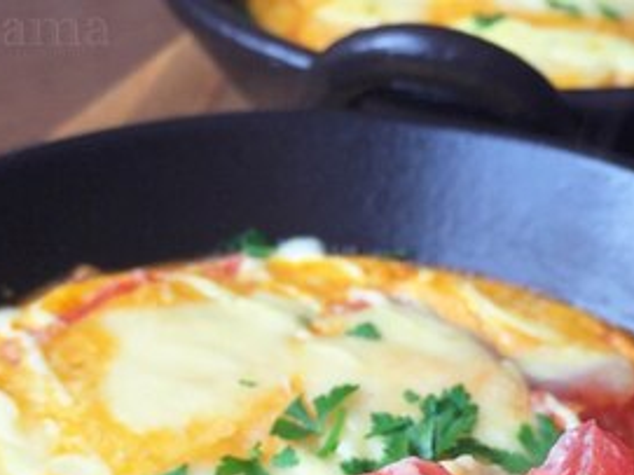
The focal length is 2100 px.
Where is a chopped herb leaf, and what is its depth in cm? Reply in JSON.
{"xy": [529, 448], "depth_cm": 32.6}
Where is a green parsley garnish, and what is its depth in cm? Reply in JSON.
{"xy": [450, 436], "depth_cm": 32.4}
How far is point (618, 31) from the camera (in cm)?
47.4
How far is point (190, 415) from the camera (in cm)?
33.3
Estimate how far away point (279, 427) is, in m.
0.33
